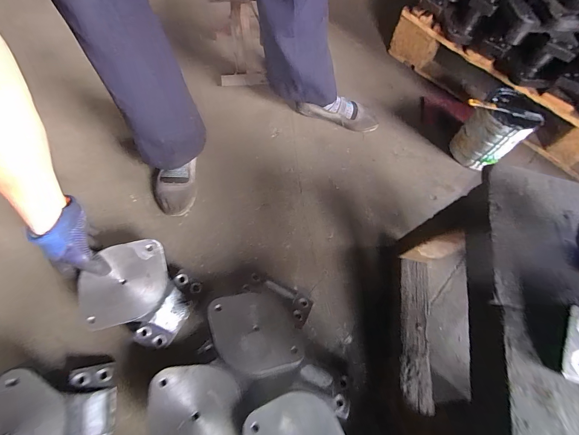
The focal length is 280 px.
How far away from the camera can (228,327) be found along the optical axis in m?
0.45

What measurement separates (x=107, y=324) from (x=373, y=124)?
74.9cm

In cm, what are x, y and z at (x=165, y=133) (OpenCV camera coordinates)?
(-23.3, -15.8, 53.2)

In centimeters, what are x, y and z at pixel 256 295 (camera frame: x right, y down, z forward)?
(-6.0, 14.2, 51.7)

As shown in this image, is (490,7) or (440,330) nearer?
(440,330)

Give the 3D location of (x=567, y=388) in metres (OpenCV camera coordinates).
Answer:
(0.258, 0.159, 0.262)

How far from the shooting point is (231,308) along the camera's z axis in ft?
1.55

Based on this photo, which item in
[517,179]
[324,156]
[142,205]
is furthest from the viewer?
[324,156]

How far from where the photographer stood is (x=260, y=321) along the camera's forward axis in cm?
47.5

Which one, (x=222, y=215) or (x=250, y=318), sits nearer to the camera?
(x=250, y=318)

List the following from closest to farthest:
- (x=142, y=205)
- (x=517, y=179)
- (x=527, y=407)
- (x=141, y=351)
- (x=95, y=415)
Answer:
1. (x=527, y=407)
2. (x=517, y=179)
3. (x=95, y=415)
4. (x=141, y=351)
5. (x=142, y=205)

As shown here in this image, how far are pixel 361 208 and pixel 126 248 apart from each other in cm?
50.7

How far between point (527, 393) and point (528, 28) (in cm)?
77.8

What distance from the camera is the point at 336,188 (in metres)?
0.70

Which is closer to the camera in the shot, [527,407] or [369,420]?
[527,407]

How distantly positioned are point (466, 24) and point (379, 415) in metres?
0.93

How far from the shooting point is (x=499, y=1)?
65.5 centimetres

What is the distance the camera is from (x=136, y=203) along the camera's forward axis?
64.0cm

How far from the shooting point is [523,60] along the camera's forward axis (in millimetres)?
688

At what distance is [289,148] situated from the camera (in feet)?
2.44

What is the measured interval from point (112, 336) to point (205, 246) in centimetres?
23.3

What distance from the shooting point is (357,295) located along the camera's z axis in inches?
23.71

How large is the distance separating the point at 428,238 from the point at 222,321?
1.195 ft
